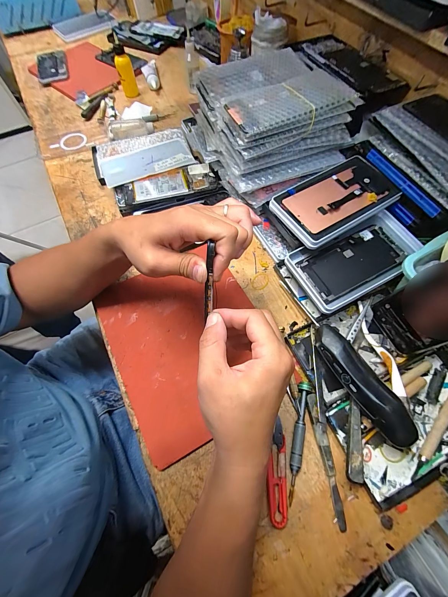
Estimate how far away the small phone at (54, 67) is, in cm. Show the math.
Edge pixels: (37, 70), (67, 65)
True size parallel to the image plane ≈ 8.0 cm
Size in pixels = √((67 − 37)² + (70 − 65)²) = 30 px
Focal length ≈ 250 px
Depth = focal length × true size ÷ size in pixels = 250 × 8.0 ÷ 30 = 66.7 cm
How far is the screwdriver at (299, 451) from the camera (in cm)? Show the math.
Edge pixels: (304, 381), (291, 505)
True size parallel to the image plane ≈ 14.5 cm
Size in pixels = √((304 − 291)² + (505 − 381)²) = 125 px
Depth = focal length × true size ÷ size in pixels = 250 × 14.5 ÷ 125 = 29.0 cm
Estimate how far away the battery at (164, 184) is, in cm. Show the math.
Edge pixels: (133, 193), (186, 181)
True size parallel to the image plane ≈ 9.9 cm
Size in pixels = √((186 − 133)² + (193 − 181)²) = 54 px
Depth = focal length × true size ÷ size in pixels = 250 × 9.9 ÷ 54 = 45.8 cm
